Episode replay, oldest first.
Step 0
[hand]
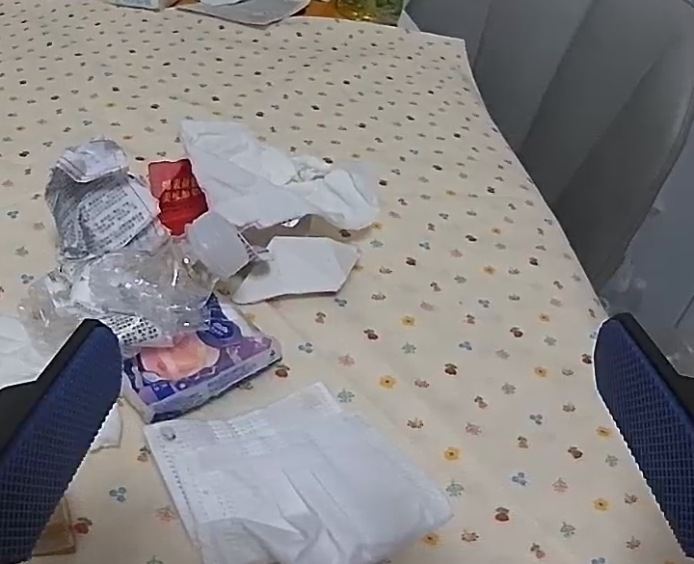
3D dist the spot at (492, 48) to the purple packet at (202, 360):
29.0 in
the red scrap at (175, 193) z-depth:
14.0 in
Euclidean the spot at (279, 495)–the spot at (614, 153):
25.7 in
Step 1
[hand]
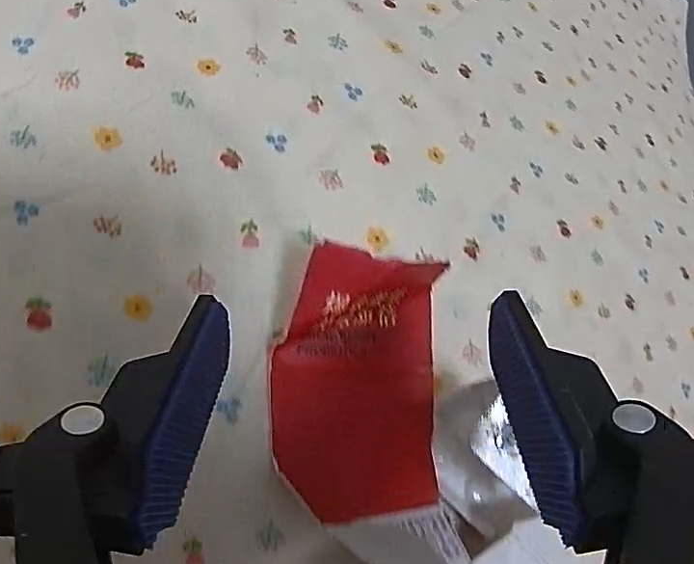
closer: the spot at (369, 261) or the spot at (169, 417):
the spot at (169, 417)
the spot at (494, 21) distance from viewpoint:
10.7 in
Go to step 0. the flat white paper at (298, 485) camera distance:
9.5 in
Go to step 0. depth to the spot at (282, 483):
9.4 in
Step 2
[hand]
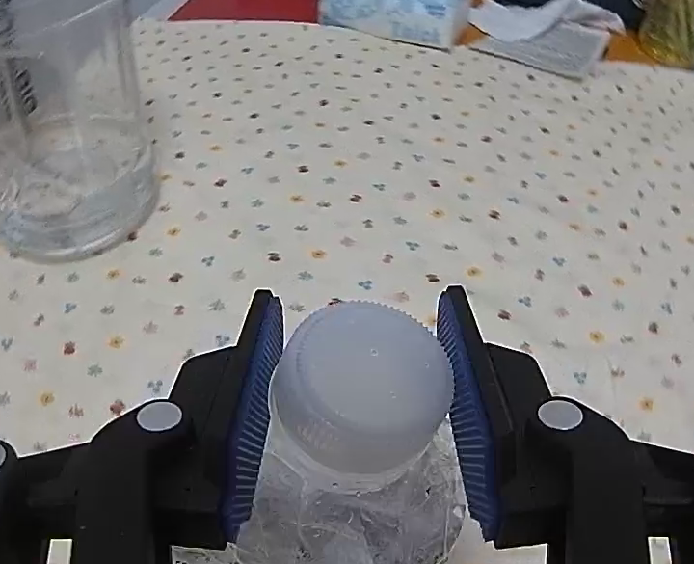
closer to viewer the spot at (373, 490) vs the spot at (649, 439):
the spot at (373, 490)
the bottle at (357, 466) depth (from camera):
4.4 in
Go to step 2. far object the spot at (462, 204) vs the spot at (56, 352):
the spot at (462, 204)
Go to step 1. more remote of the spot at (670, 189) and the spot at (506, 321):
the spot at (670, 189)
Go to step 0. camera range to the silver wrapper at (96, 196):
12.1 in
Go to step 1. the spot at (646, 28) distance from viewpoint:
15.0 in
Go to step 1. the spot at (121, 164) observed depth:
6.2 in
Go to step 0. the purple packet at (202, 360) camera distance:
10.7 in
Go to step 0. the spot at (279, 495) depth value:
9.1 in
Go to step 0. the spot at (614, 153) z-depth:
27.7 in
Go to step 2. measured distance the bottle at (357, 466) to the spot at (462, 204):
11.3 in
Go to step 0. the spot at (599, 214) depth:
28.3 in
